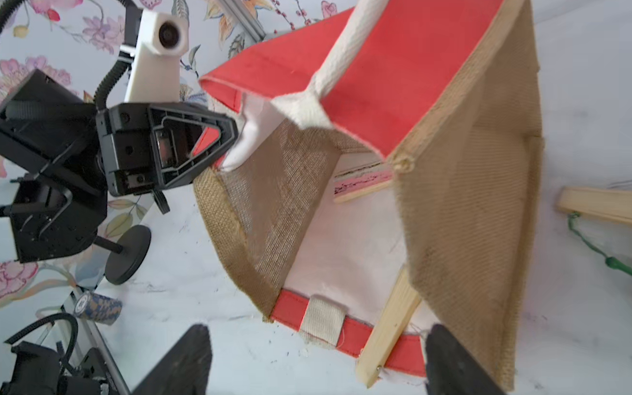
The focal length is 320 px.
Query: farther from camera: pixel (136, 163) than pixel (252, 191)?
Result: Nope.
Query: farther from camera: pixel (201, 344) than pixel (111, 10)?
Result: Nope.
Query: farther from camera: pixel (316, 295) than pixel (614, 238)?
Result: Yep.
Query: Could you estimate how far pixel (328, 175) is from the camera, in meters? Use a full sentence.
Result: In camera coordinates, pixel (328, 175) has a depth of 0.462 m.
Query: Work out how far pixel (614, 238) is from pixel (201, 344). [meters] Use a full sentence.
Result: Taking depth into account, pixel (614, 238) and pixel (201, 344) are 0.342 m apart.
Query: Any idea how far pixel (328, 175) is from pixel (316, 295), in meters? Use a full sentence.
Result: The estimated distance from pixel (316, 295) to pixel (328, 175) is 0.159 m.
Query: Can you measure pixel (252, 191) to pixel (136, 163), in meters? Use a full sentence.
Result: The real-world distance between pixel (252, 191) and pixel (136, 163) is approximately 0.107 m.
